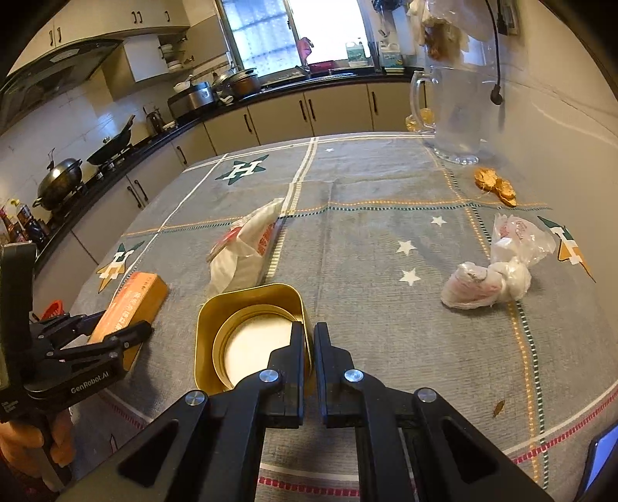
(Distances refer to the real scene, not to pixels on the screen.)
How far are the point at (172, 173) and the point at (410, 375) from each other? 144cm.
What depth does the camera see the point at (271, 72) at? 152cm.
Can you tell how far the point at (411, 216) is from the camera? 22cm.
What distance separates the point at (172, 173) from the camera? 114cm.
